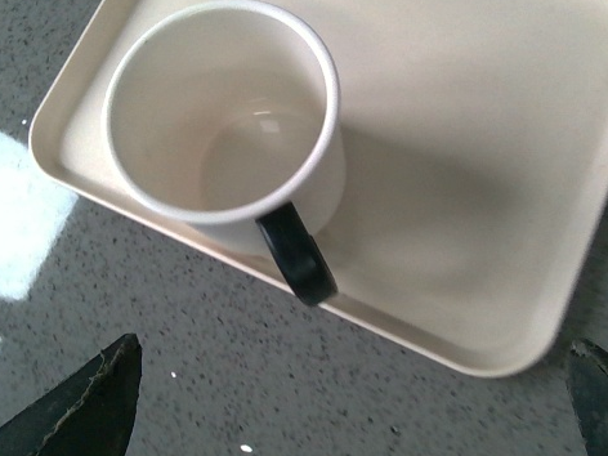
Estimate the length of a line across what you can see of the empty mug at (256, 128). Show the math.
Real size ~ 8.8 cm
Opposite edges: (196, 228), (315, 33)
Apparent size = sqrt((315 - 196)**2 + (228 - 33)**2) = 228 px
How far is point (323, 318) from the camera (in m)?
0.26
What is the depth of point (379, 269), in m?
0.26
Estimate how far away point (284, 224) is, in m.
0.19
